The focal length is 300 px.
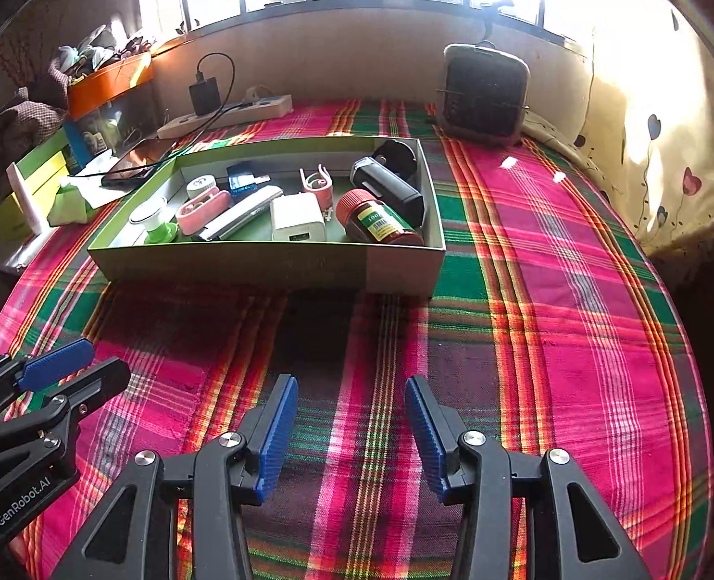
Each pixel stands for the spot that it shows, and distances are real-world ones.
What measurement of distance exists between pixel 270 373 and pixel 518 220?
217 mm

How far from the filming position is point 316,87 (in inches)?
18.57

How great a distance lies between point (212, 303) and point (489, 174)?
10.94 inches

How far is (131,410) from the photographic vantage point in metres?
0.114

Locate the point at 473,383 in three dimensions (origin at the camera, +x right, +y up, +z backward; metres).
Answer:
(0.056, -0.043, -0.128)

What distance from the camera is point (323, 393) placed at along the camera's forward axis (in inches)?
5.00

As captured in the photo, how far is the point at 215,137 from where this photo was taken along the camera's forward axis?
0.376m

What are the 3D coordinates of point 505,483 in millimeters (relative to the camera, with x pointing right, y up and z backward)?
(37, -47, -55)

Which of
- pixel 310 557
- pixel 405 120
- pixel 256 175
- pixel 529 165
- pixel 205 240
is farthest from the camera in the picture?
pixel 405 120

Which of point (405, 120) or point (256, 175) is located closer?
point (256, 175)

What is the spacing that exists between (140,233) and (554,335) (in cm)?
32.3

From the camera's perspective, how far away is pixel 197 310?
0.517 ft

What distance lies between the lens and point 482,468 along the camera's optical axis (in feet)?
0.201

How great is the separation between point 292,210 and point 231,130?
32.6 cm

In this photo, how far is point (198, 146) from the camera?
353 mm

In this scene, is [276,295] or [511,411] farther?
[276,295]

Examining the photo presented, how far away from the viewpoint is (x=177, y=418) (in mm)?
115
